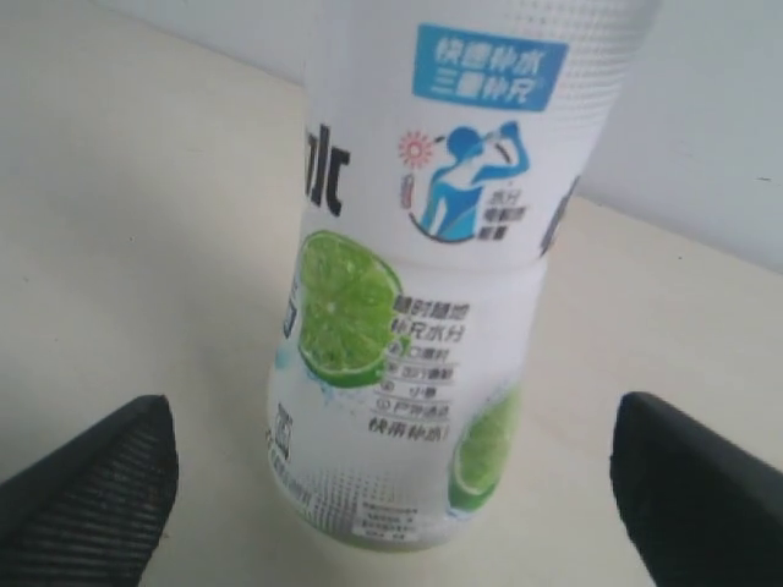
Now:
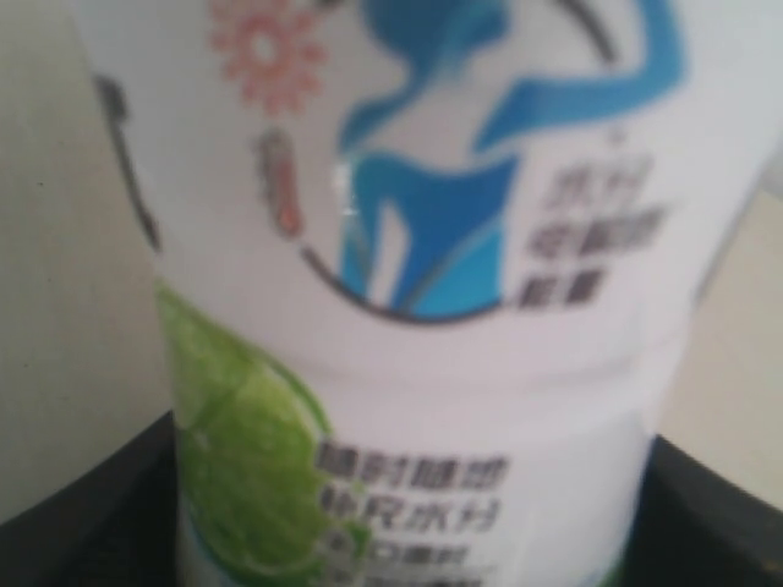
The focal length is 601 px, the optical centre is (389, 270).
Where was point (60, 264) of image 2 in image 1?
[58, 329]
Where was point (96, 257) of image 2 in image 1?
[83, 320]
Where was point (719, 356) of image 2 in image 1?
[560, 302]
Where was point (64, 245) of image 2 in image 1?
[56, 316]
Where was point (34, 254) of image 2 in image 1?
[35, 326]
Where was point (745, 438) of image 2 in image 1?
[584, 347]
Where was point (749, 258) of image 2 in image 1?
[573, 238]
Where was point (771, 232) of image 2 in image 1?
[587, 219]
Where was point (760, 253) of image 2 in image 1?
[581, 233]
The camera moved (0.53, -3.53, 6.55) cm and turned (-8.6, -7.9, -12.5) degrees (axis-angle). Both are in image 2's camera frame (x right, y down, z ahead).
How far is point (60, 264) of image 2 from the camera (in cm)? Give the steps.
Same point in image 1: (58, 329)
Lens distortion: small
With the camera's turn undone = (58, 329) rotated by (8.6, 7.9, 12.5) degrees = (162, 178)
Parallax in x = 162 − 60 = 102 px
Pixels from centre = 162 − 389 = -227 px
Depth = (focal length × move right − pixels from centre × move ahead) / parallax = (601 × 0.53 − (-227) × 6.55) / 102 = (318.53 − (-1486.85)) / 102 = 1805.38 / 102 = 17.7 cm
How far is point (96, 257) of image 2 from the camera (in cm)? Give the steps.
Same point in image 1: (83, 320)
Lens distortion: small
With the camera's turn undone = (83, 320) rotated by (8.6, 7.9, 12.5) degrees = (185, 175)
Parallax in x = 185 − 96 = 89 px
Pixels from centre = 185 − 389 = -204 px
Depth = (focal length × move right − pixels from centre × move ahead) / parallax = (601 × 0.53 − (-204) × 6.55) / 89 = (318.53 − (-1336.2)) / 89 = 1654.73 / 89 = 18.6 cm
